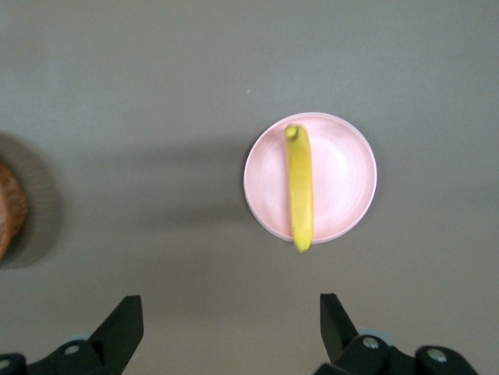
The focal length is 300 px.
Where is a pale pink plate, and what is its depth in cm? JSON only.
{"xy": [344, 163], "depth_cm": 45.5}
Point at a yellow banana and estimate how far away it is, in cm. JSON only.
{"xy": [297, 137], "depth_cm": 37.9}
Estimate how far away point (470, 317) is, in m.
0.502
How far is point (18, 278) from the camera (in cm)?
55.8
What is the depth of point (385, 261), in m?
0.493
